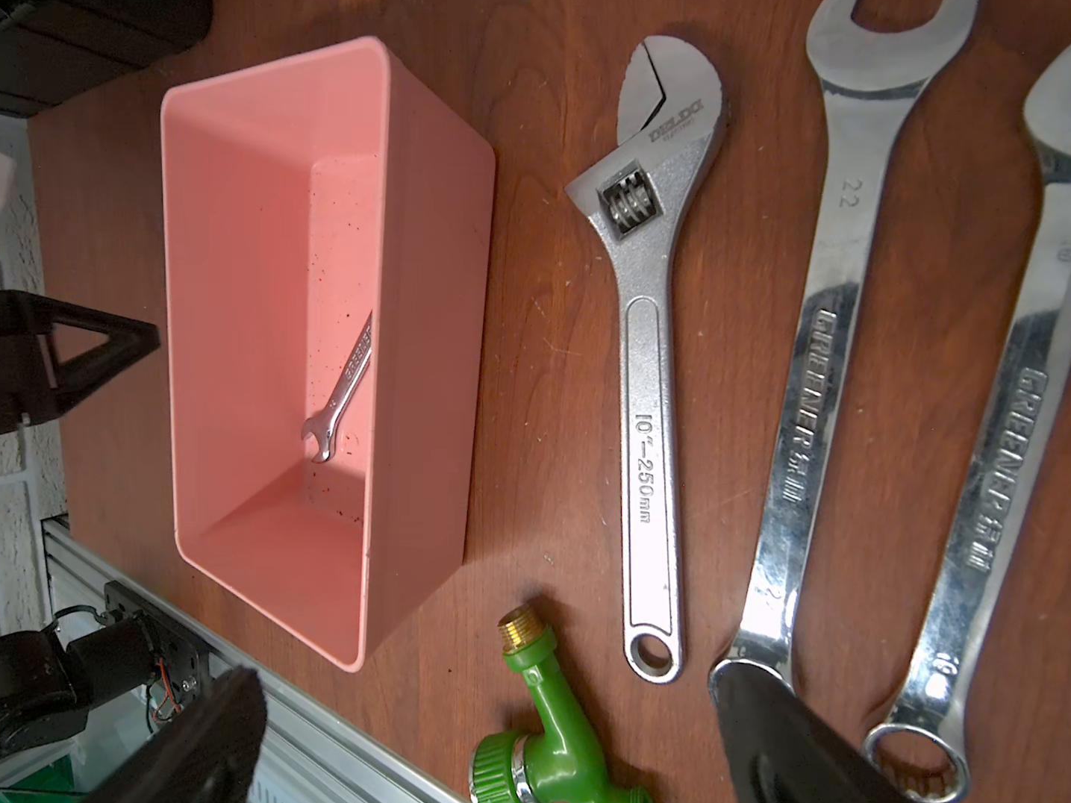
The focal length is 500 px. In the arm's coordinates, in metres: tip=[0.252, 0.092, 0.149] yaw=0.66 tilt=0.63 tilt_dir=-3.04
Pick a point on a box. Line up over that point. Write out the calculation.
Box: pixel (431, 320)
Where the gripper would land: (671, 507)
Offset right in the image ≈ -0.091 m
Offset up in the image ≈ 0.069 m
Image right, in the arm's axes = (cos(yaw), sin(yaw)) = (cos(0.66), sin(0.66)) = (0.790, 0.613)
Image up, in the arm's axes = (-sin(yaw), cos(yaw)) = (-0.613, 0.790)
Move = offset right × image right + offset up × image up = -0.091 × (0.790, 0.613) + 0.069 × (-0.613, 0.790) = (-0.114, -0.001) m
Goal = tip + move = (0.252, 0.092) + (-0.114, -0.001) = (0.138, 0.091) m
Length of the move = √((-0.114)² + (-0.001)²) = 0.114 m
Lined up to begin with (within 0.02 m)? 0.114 ≥ 0.02, so no
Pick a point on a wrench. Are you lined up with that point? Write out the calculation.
Wrench: pixel (344, 382)
Where the gripper would land: (671, 507)
Offset right in the image ≈ -0.200 m
Offset up in the image ≈ 0.036 m
Image right, in the arm's axes = (cos(yaw), sin(yaw)) = (cos(0.66), sin(0.66)) = (0.790, 0.613)
Image up, in the arm's axes = (-sin(yaw), cos(yaw)) = (-0.613, 0.790)
Move = offset right × image right + offset up × image up = -0.200 × (0.790, 0.613) + 0.036 × (-0.613, 0.790) = (-0.180, -0.094) m
Goal = tip + move = (0.252, 0.092) + (-0.180, -0.094) = (0.072, -0.002) m
Length of the move = √((-0.180)² + (-0.094)²) = 0.203 m
Lined up (within 0.02 m)? 0.203 ≥ 0.02, so no
